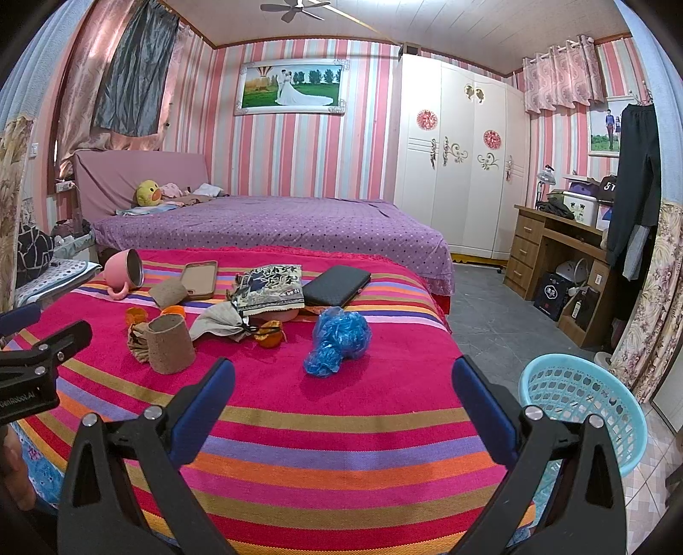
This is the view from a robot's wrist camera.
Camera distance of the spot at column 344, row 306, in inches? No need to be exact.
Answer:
Somewhere near 16 in.
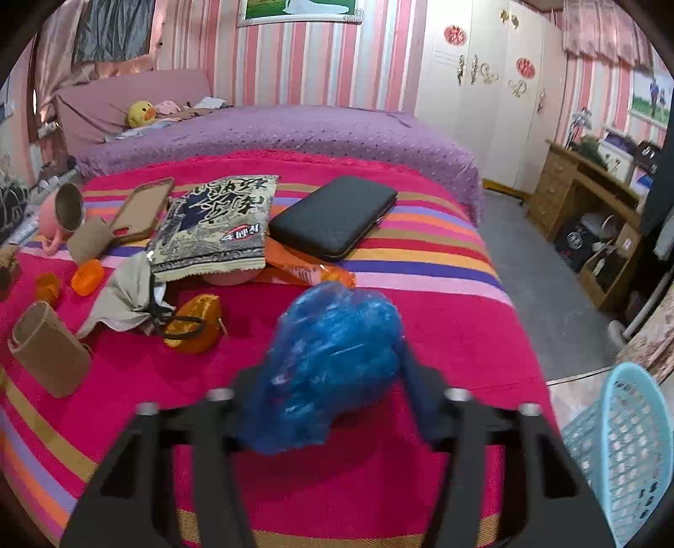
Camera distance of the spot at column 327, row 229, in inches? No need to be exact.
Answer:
Somewhere near 9 in.
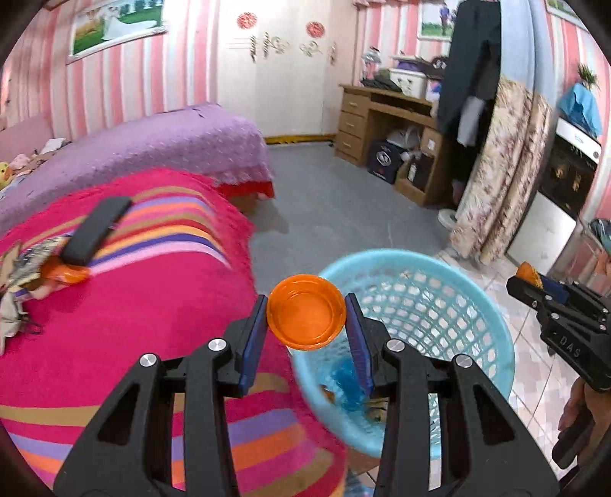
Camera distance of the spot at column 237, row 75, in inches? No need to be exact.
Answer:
Somewhere near 71 in.
